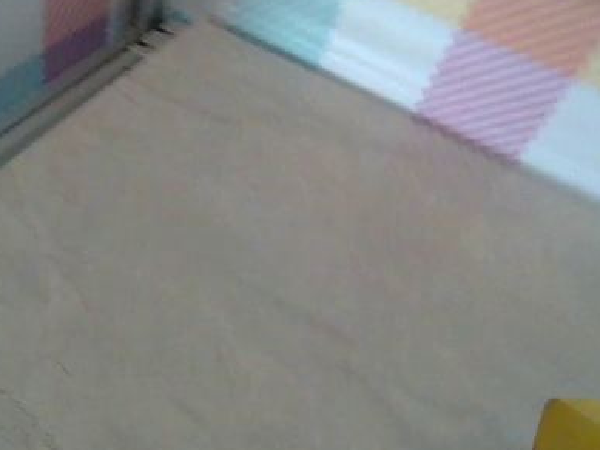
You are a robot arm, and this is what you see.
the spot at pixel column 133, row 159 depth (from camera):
37.6 cm
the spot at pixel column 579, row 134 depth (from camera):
46.6 cm
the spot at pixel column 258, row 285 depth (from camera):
34.1 cm
